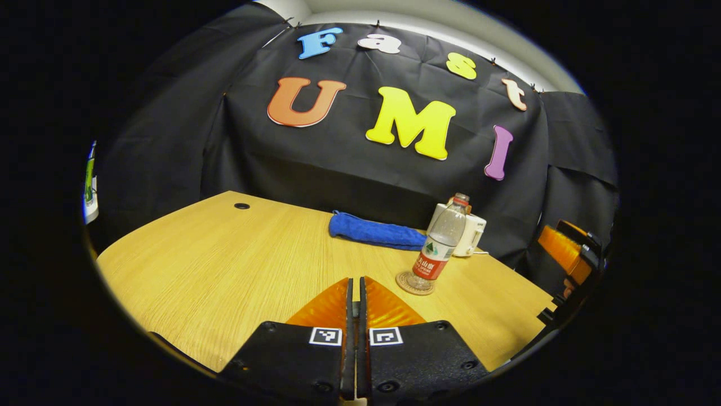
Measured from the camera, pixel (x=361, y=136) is 25 inches away.
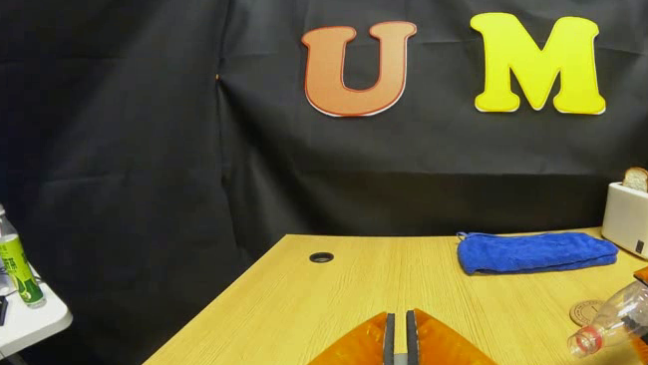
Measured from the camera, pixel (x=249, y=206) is 36 inches away.
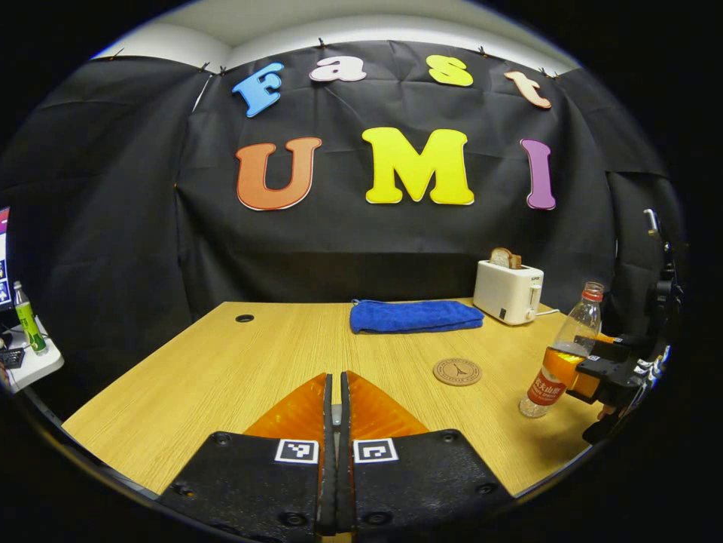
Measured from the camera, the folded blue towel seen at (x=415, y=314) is 22 inches away.
